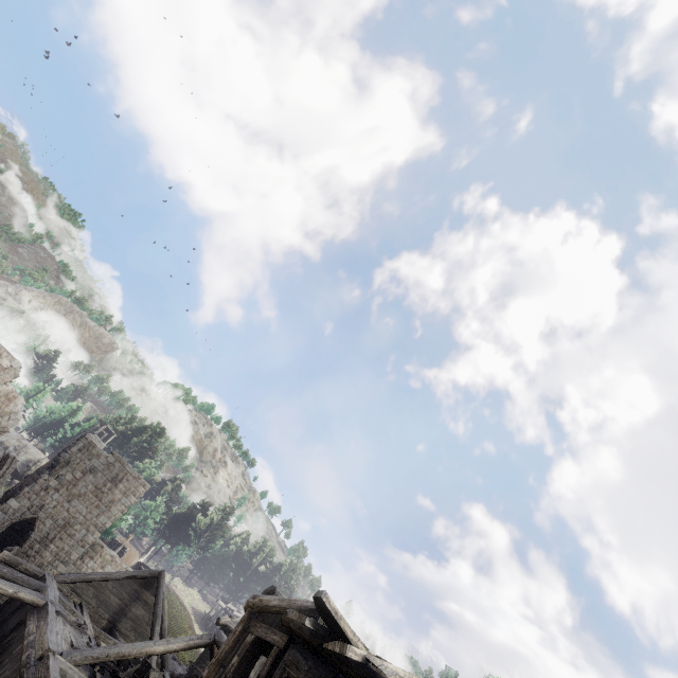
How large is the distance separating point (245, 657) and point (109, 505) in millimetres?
24892

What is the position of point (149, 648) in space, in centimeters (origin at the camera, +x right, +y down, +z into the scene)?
(-697, 1142, 1249)

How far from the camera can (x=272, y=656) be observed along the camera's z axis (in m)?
6.86

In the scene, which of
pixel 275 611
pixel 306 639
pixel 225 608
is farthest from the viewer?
pixel 225 608

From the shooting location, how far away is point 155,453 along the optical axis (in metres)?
66.8

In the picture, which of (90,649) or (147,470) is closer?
(90,649)

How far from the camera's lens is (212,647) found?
13.8 m

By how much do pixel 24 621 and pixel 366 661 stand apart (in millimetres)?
16992

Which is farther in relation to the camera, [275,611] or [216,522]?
[216,522]

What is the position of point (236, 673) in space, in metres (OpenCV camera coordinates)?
(-2.14, 6.99, 7.09)

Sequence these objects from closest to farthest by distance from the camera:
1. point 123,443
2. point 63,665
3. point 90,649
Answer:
point 63,665, point 90,649, point 123,443

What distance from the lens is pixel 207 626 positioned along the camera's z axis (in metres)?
51.6

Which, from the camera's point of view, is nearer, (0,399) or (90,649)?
(90,649)

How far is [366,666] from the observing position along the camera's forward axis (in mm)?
5465

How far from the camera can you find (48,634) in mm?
11992

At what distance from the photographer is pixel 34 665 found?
10.6 meters

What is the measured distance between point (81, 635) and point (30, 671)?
5.06 meters

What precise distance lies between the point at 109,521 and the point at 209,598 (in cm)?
7054

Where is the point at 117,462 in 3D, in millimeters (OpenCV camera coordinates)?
(-17503, 9733, 26734)

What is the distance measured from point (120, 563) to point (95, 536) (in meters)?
3.45

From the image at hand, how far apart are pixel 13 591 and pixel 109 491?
1307 cm

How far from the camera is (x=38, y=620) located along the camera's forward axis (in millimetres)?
13273

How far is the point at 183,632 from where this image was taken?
3506cm
